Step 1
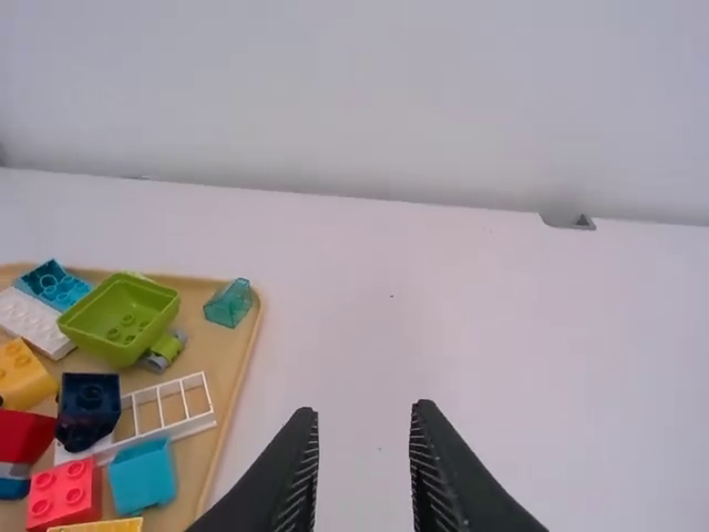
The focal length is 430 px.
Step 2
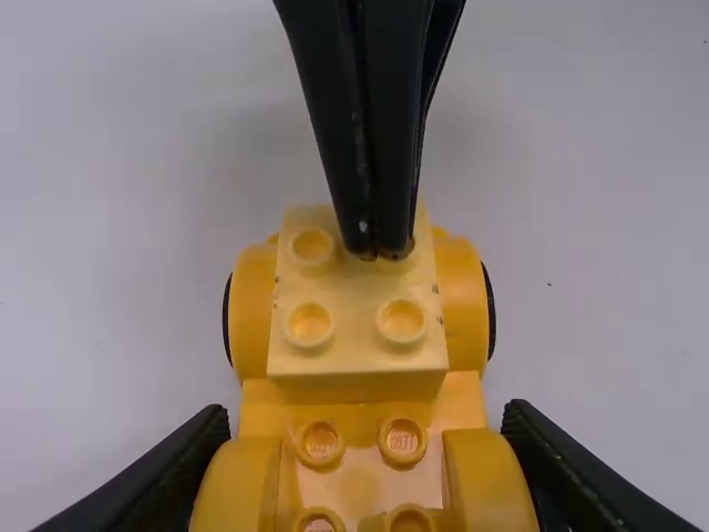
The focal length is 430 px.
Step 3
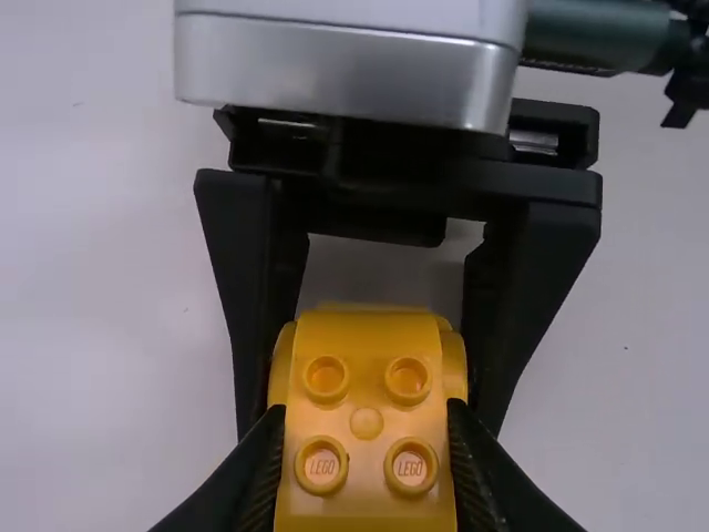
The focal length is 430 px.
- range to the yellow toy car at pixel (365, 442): 81 millimeters
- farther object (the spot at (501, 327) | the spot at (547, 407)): the spot at (547, 407)
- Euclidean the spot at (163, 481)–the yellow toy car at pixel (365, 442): 86 millimeters
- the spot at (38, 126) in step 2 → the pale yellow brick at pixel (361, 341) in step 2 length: 178 millimeters
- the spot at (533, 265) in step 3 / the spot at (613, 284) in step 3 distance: 86 millimeters
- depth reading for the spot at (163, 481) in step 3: 131 millimeters
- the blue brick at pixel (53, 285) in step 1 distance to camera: 385 millimeters
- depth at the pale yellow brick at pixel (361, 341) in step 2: 76 millimeters
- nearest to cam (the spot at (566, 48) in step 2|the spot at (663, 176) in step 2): the spot at (663, 176) in step 2
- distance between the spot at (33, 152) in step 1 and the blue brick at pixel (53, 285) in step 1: 306 millimeters
